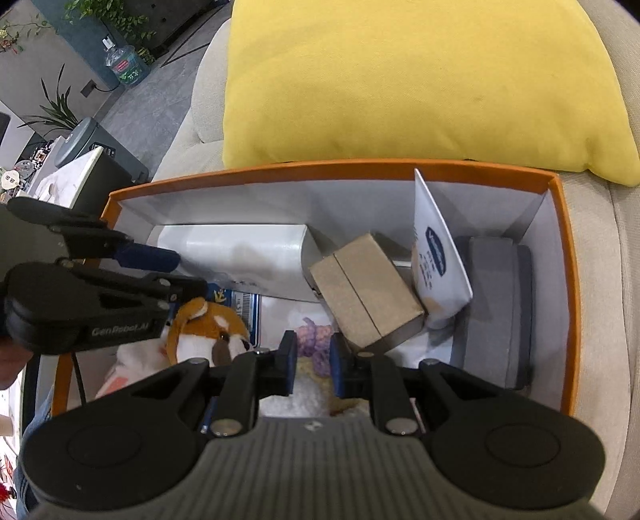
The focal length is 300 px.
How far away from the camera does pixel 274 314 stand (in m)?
0.234

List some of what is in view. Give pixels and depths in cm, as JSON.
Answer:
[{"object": "yellow pillow", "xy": [420, 80], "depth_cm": 16.9}, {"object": "orange box", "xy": [568, 280], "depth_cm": 8.4}, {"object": "brown carton", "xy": [364, 296], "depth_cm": 15.8}, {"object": "fox toy", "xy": [208, 324], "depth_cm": 19.2}, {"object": "white roll", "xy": [240, 252], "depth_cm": 18.8}, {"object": "grey case", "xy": [496, 304], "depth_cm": 11.9}]

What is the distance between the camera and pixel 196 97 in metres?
0.384

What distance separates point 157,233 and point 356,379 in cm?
21.8

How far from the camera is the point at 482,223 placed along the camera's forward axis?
13.4 centimetres

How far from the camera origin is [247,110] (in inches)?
8.99

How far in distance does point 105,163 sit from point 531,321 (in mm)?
879

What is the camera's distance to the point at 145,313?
131 mm

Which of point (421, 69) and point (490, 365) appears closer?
point (490, 365)

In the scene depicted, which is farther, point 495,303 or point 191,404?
point 495,303

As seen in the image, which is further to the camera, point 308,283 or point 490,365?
point 308,283

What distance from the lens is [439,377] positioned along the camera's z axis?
0.251ft

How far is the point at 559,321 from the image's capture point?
3.48 inches

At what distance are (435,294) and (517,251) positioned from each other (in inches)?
1.95

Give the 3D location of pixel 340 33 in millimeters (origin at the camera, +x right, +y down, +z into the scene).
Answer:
(16, -188, 173)

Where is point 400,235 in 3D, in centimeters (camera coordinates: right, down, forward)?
(4.8, -2.3, 16.9)

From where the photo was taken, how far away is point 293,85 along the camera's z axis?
0.203 meters

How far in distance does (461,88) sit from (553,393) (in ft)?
0.644
